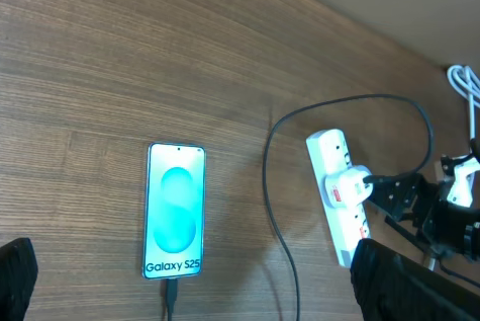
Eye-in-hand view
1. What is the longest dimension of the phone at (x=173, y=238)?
0.145 m
